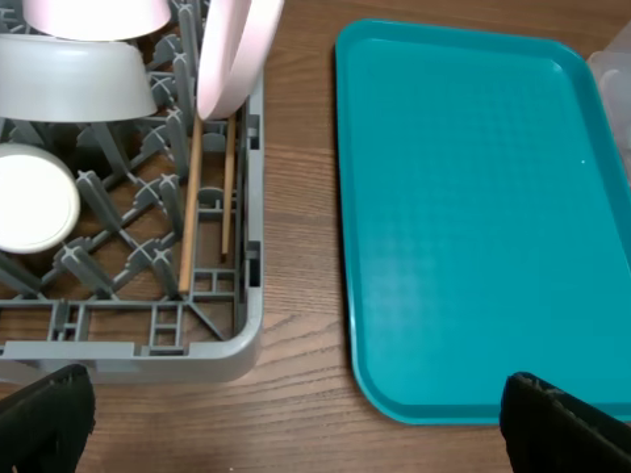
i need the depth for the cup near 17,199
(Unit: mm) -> 231 millimeters.
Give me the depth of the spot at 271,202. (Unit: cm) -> 38.3 centimeters.
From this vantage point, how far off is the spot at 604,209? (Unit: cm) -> 44.6 centimeters.
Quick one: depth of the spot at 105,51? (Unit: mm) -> 272 millimeters.
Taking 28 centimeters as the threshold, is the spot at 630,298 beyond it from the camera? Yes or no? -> Yes.
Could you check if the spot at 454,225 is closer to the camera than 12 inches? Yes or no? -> No.
